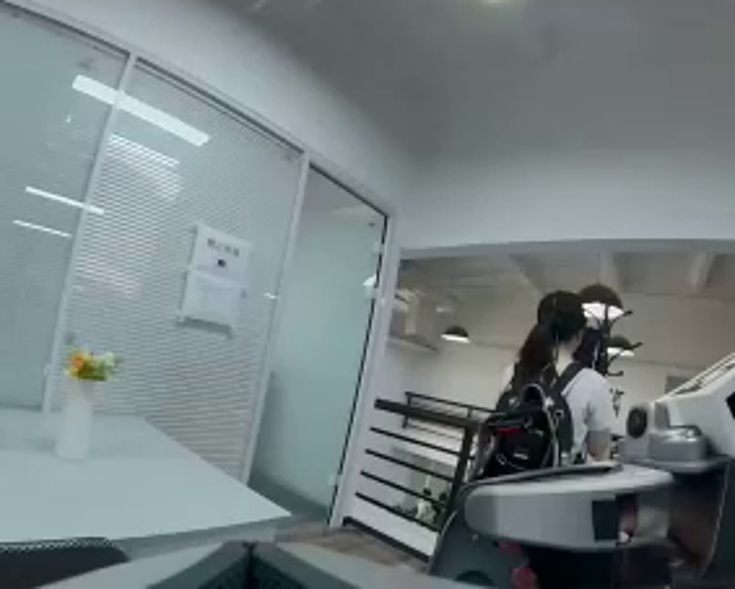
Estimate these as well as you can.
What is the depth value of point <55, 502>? 54 centimetres
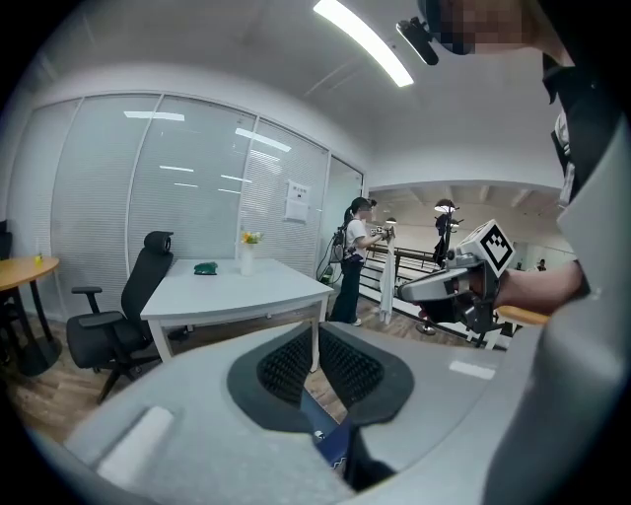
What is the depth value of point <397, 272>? 232 centimetres
